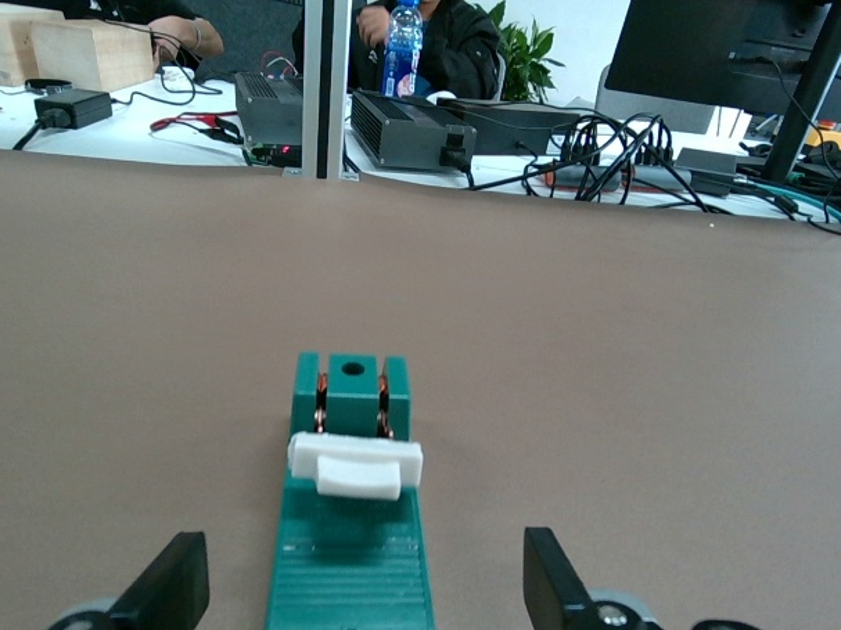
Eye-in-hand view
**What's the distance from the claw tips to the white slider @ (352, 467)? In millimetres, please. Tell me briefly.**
Distance from the claw tips to the white slider @ (352, 467) is estimated at 33 mm.

